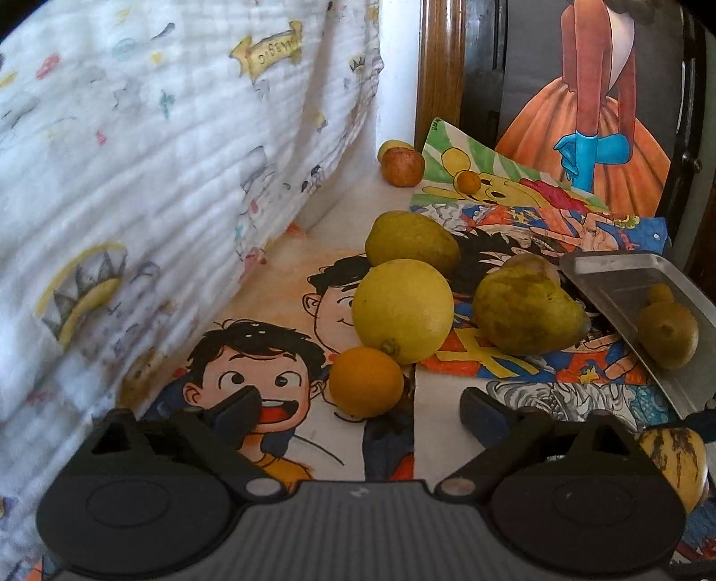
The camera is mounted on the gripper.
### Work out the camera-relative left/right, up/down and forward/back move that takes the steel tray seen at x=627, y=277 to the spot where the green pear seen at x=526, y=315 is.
203 millimetres left, 39 millimetres down and 112 millimetres back

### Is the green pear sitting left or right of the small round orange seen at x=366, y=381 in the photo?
right

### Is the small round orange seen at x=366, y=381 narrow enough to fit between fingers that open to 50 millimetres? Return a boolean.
true

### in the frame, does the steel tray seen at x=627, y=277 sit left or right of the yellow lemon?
right

